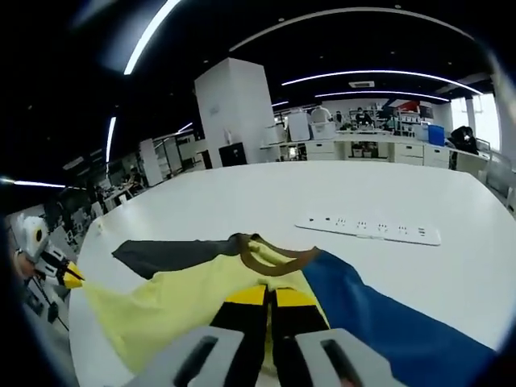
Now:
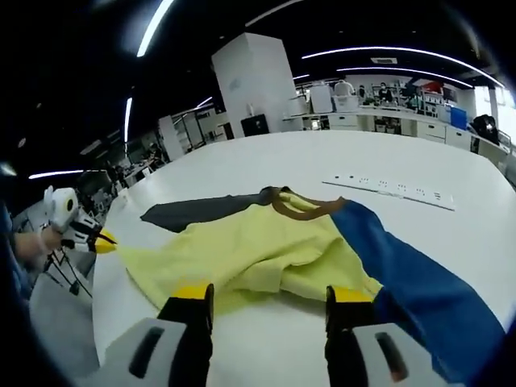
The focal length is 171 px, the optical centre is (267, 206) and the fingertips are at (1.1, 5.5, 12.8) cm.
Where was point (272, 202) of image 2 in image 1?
[241, 253]
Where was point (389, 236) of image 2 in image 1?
[369, 291]
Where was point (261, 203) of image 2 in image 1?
[229, 253]
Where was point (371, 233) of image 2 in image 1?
[347, 290]
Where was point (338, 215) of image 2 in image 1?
[310, 270]
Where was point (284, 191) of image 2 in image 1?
[253, 239]
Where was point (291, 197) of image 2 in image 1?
[260, 247]
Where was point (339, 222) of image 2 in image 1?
[312, 279]
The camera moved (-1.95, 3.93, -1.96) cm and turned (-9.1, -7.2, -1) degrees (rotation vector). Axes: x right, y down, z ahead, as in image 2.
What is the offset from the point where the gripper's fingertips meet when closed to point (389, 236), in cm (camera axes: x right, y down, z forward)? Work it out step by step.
In image 1: (369, 291)
Lens distortion: too large to triangulate
Depth ≈ 17.4 cm
Right of the camera ≈ 15.7 cm
Down from the camera ≈ 3.9 cm
Offset = (right, down, depth) - fingertips = (15.7, 3.9, 17.4) - (1.1, 5.5, 12.8) = (14.6, -1.6, 4.6) cm
Would closing now pinch that exact spot? no
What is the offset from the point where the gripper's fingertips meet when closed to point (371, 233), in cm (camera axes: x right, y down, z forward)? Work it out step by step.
In image 1: (347, 290)
Lens distortion: too large to triangulate
Depth ≈ 18.5 cm
Right of the camera ≈ 13.2 cm
Down from the camera ≈ 3.4 cm
Offset = (right, down, depth) - fingertips = (13.2, 3.4, 18.5) - (1.1, 5.5, 12.8) = (12.1, -2.1, 5.7) cm
Would closing now pinch that exact spot? no
